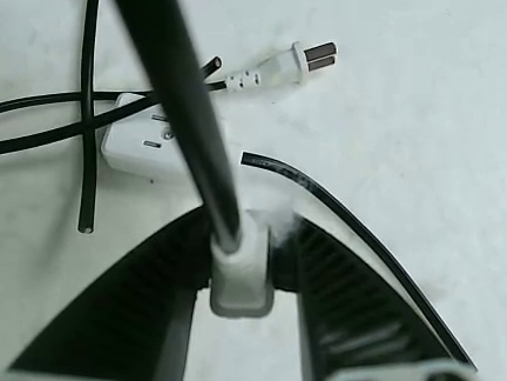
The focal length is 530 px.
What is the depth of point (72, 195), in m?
0.219
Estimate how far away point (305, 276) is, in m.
0.109
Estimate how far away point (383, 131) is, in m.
0.244
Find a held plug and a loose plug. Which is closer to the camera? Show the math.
Held plug: at (238, 280), depth ≈ 11.7 cm
Loose plug: at (291, 65), depth ≈ 23.9 cm
Comparison: 11.7 < 23.9
Answer: held plug
